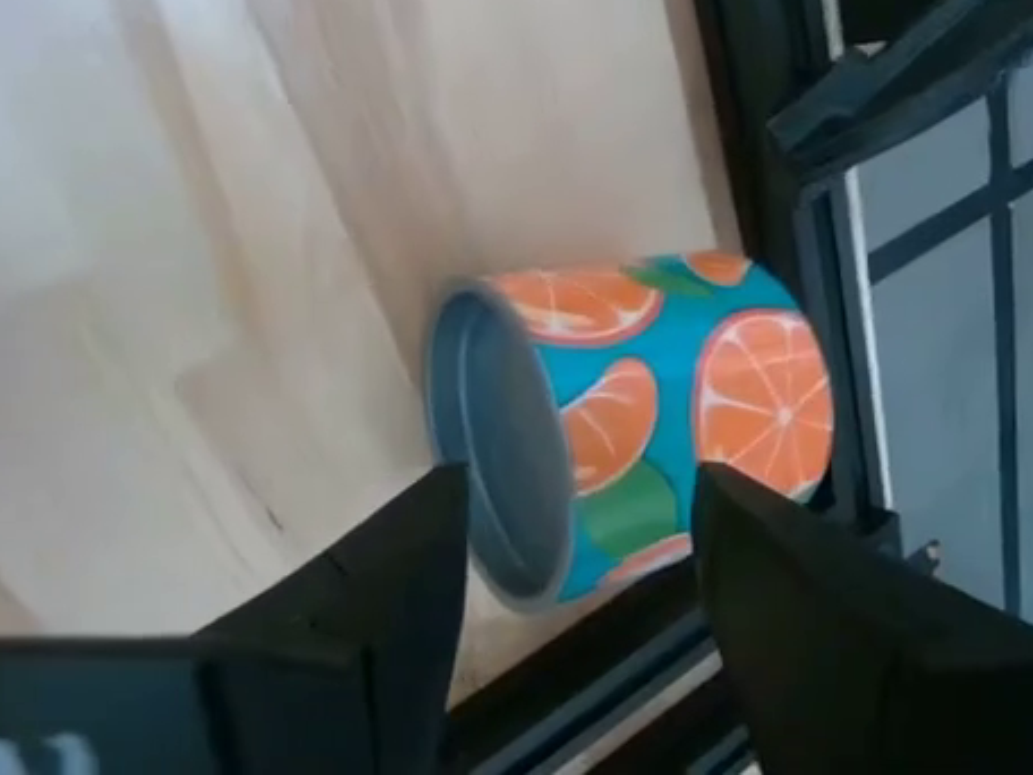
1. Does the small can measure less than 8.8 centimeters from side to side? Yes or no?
Yes.
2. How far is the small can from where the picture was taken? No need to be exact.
~11 centimeters.
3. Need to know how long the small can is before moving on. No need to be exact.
~7 centimeters.
